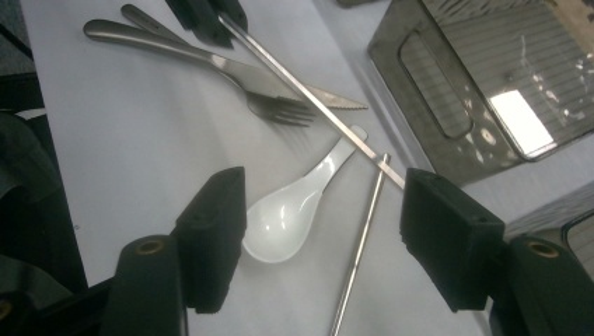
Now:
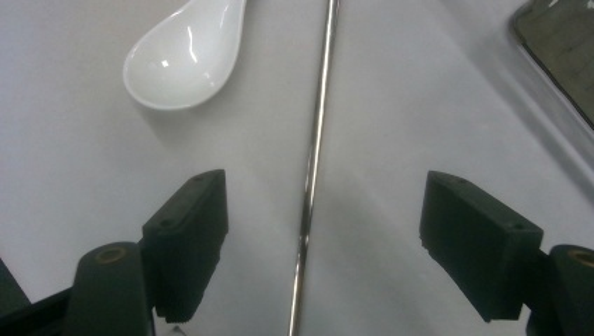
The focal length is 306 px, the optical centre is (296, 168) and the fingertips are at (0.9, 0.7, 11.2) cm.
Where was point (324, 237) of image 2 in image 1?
out of view
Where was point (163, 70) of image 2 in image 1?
[266, 232]
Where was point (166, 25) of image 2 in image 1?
[270, 200]
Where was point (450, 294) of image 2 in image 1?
out of view
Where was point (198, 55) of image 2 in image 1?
[286, 225]
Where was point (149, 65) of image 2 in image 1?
[258, 227]
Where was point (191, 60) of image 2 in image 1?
[282, 228]
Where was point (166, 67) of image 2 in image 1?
[268, 231]
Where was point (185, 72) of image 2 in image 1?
[278, 236]
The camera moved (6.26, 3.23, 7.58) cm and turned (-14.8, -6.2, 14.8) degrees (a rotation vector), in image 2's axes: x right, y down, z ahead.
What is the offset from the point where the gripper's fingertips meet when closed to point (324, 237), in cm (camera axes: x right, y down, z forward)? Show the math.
Match in image 1: out of view, so can't triangulate
Estimated depth ≈ 14.0 cm
Right of the camera = (x - centre x) * depth / focal length = (324 - 296) * 14.0 / 306 = 1.3 cm
Down from the camera = (y - centre y) * depth / focal length = (237 - 168) * 14.0 / 306 = 3.2 cm
From the fingertips = (right, down, depth) - fingertips = (1.3, 3.2, 14.0) - (0.9, 0.7, 11.2) = (0.4, 2.5, 2.8) cm
Between the fingers? no
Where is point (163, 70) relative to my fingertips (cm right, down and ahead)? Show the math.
Match in image 1: (266, 232)
Lens distortion: small
Corrected for the turn = (266, 232) rotated by (14.8, 6.2, -14.8) degrees = (306, 154)
Parallax in x = 306 - 163 = 143 px
Pixels from centre = 306 - 296 = 10 px
Depth = (focal length * move right - pixels from centre * move ahead) / parallax = (306 * 6.26 - 10 * 7.58) / 143 = (1915.56 - 75.8) / 143 = 1839.76 / 143 = 12.9 cm
Right of the camera = (x - centre x) * depth / focal length = (163 - 296) * 12.9 / 306 = -5.6 cm
Down from the camera = (y - centre y) * depth / focal length = (70 - 168) * 12.9 / 306 = -4.1 cm
From the fingertips = (right, down, depth) - fingertips = (-5.6, -4.1, 12.9) - (0.9, 0.7, 11.2) = (-6.5, -4.8, 1.7) cm
Between the fingers? no
